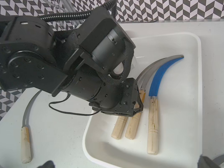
Q1. How far is the white storage box at pixel <198, 84> from where the fingertips are?
A1. My estimate: 26.9 cm.

